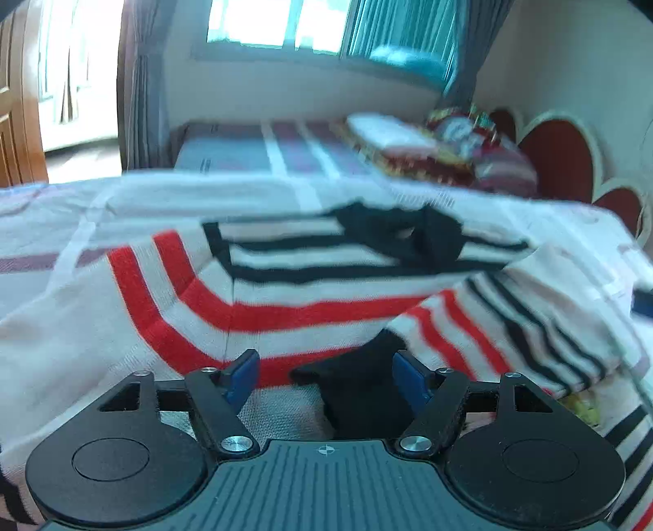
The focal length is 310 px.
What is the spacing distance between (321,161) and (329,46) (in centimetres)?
93.7

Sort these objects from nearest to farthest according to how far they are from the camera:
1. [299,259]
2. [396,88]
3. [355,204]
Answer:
[299,259] < [355,204] < [396,88]

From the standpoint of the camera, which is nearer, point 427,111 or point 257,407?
point 257,407

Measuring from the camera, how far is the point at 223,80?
1.310 metres

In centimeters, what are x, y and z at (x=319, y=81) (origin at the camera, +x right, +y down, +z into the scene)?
(-4.8, -117.9, 149.5)

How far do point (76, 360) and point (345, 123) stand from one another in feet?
5.524

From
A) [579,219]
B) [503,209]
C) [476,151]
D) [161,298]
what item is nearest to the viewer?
[161,298]

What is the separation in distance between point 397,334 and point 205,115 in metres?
1.700

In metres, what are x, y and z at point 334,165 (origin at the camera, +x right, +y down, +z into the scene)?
(0.024, -0.488, 1.187)

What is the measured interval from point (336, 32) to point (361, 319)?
1912 millimetres

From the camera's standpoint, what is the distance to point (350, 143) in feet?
4.747

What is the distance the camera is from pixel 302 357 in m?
0.174

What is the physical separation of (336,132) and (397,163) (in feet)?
1.845

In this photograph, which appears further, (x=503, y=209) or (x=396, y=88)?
(x=396, y=88)

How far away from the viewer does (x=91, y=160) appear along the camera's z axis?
1858 mm

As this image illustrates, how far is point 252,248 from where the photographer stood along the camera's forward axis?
0.232 m

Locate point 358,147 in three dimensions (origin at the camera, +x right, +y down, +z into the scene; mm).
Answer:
(147, -667, 1384)

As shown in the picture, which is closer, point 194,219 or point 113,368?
point 113,368

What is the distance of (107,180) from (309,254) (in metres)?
0.265

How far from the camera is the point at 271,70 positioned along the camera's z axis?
1.368m

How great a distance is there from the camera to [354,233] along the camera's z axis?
0.276 metres

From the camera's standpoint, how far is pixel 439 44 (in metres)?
1.637

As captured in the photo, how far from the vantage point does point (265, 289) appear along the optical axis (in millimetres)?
205
